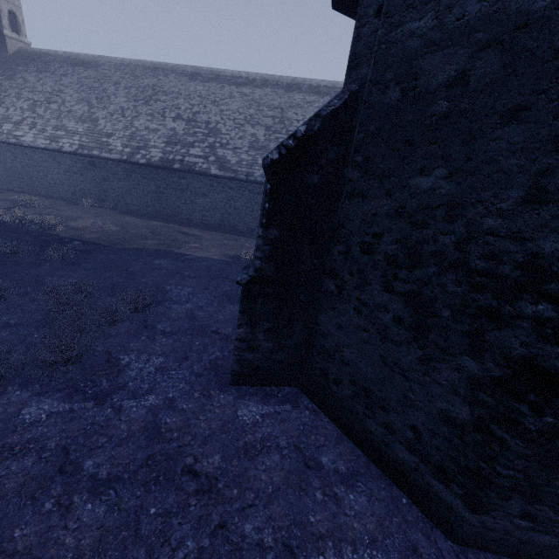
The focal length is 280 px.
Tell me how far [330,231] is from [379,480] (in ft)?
12.3

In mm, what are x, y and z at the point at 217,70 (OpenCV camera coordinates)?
(-4238, -14197, 18969)

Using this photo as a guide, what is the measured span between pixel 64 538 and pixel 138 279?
6824 mm

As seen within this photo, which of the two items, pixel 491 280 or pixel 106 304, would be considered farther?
pixel 106 304

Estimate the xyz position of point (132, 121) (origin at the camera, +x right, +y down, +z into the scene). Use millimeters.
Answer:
(-8943, -9580, 16984)

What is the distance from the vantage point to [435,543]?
11.4 ft

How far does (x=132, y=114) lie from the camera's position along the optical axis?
17.2 metres

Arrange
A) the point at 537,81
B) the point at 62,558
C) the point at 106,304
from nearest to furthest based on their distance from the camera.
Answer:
the point at 537,81 → the point at 62,558 → the point at 106,304

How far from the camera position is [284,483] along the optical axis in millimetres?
3900

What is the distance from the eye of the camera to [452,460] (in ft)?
11.0

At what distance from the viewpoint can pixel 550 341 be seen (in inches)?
98.7

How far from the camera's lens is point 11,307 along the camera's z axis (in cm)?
617

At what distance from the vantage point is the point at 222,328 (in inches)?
279

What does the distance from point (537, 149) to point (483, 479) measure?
11.2 feet

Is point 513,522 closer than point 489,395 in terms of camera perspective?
No

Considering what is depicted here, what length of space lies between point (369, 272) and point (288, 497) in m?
3.23

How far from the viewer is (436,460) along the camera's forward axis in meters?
3.52

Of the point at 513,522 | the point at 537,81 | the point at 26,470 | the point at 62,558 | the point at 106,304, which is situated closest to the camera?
the point at 537,81

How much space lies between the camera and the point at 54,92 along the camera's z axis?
60.5 feet

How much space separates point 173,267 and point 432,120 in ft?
29.9

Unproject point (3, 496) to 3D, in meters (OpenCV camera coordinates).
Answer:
(-3.31, 2.60, 3.34)

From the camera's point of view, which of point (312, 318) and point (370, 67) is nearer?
point (370, 67)

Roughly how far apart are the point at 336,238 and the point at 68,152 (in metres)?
18.9
